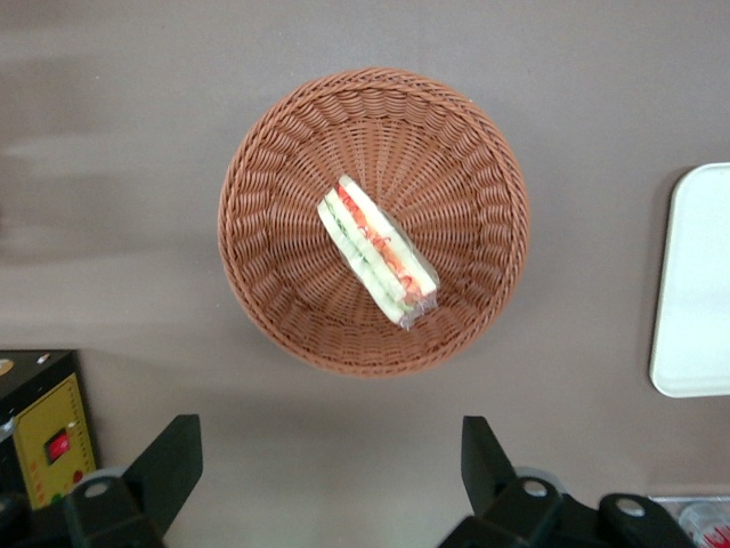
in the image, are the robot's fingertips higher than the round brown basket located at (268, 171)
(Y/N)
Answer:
N
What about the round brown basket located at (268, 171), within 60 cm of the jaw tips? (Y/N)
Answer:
Y
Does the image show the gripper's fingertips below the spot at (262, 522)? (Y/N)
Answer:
N
